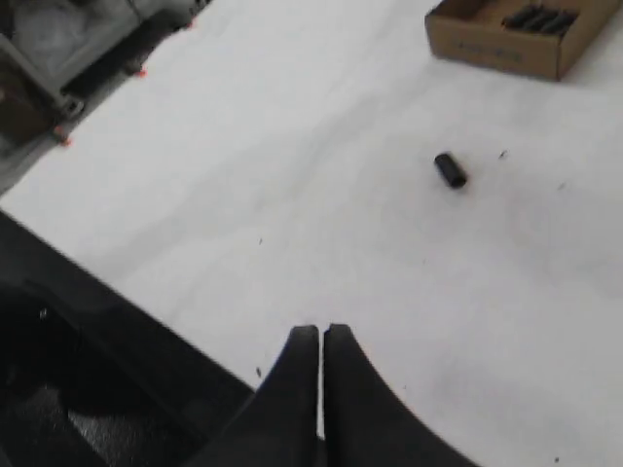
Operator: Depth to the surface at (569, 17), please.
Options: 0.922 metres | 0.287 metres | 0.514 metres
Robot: 0.514 metres
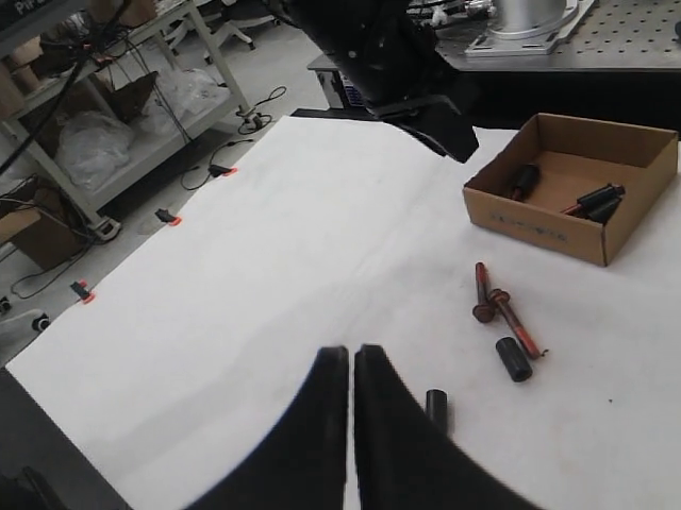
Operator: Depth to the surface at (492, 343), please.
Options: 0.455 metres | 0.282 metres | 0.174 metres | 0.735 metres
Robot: 0.455 metres
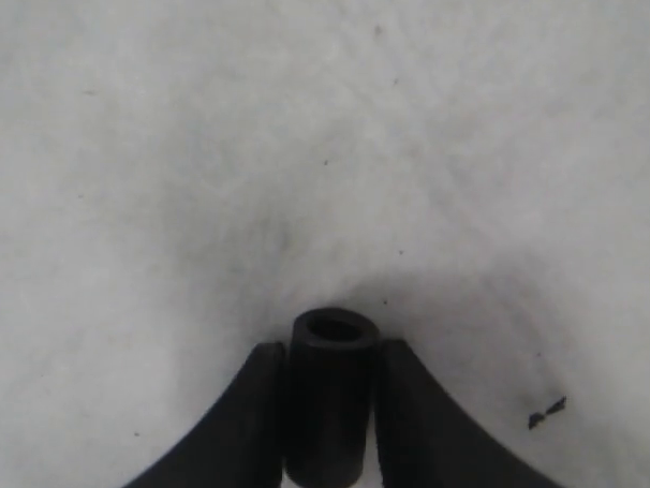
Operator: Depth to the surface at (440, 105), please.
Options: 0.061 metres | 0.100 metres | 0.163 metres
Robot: 0.100 metres
